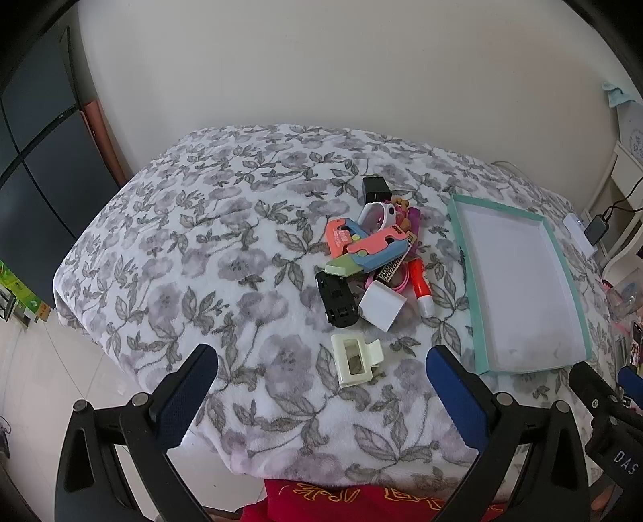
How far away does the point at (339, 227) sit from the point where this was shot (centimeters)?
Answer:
about 34.0cm
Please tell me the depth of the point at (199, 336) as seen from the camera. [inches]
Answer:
about 10.9in
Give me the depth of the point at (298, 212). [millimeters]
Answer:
about 384mm
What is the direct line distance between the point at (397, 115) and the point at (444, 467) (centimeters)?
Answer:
about 70.3cm
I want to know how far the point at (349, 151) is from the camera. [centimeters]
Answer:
about 49.9cm
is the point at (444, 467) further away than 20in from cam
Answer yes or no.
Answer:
no
